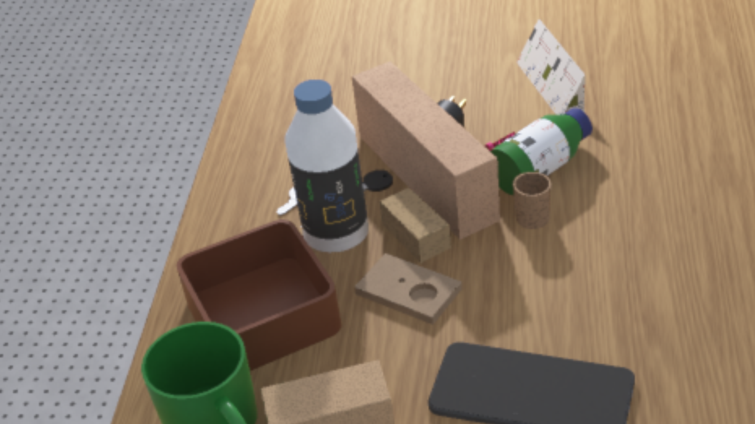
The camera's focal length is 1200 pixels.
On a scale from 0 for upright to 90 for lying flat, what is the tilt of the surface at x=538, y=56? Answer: approx. 30 degrees
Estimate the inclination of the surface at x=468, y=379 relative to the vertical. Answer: approx. 90 degrees
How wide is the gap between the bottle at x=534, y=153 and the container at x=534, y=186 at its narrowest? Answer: approx. 4 mm
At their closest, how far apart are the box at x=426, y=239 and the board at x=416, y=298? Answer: approx. 10 mm
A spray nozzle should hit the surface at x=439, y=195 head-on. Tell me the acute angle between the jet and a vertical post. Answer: approx. 90 degrees
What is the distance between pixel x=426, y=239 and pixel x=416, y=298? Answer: approx. 53 mm
